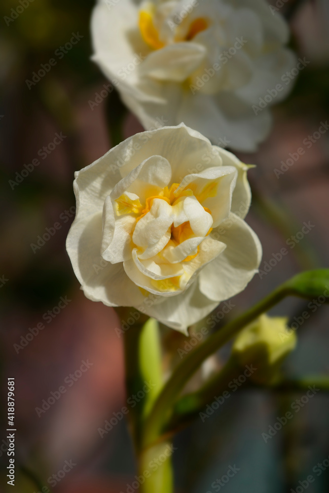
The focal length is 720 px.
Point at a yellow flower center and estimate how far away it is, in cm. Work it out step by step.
Location: (175, 231)
Edge pixels: (166, 186), (170, 291)
Size in pixels = √((170 − 166)² + (291 − 186)²) = 105 px
Real size ≈ 2.0 cm
Distance from the camera = focal length × real size ÷ size in pixels = 720 × 2.0 ÷ 105 = 13.7 cm
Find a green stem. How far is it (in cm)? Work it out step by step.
Location: (197, 361)
Edge pixels: (142, 443), (284, 284)
Size in pixels = √((284 − 142)² + (443 − 284)²) = 213 px
Real size ≈ 4.5 cm
Distance from the camera = focal length × real size ÷ size in pixels = 720 × 4.5 ÷ 213 = 15.2 cm
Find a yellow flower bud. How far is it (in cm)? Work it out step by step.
Location: (264, 345)
Edge pixels: (251, 377), (284, 317)
Size in pixels = √((284 − 251)² + (377 − 317)²) = 68 px
Real size ≈ 1.5 cm
Distance from the camera = focal length × real size ÷ size in pixels = 720 × 1.5 ÷ 68 = 15.9 cm
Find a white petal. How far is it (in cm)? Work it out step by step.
Location: (97, 267)
Edge pixels: (73, 222), (122, 305)
Size in pixels = √((122 − 73)² + (305 − 222)²) = 96 px
Real size ≈ 1.8 cm
Distance from the camera = focal length × real size ÷ size in pixels = 720 × 1.8 ÷ 96 = 13.5 cm
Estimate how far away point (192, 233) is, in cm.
13.4
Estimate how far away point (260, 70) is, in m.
0.18
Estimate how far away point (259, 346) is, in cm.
15.6
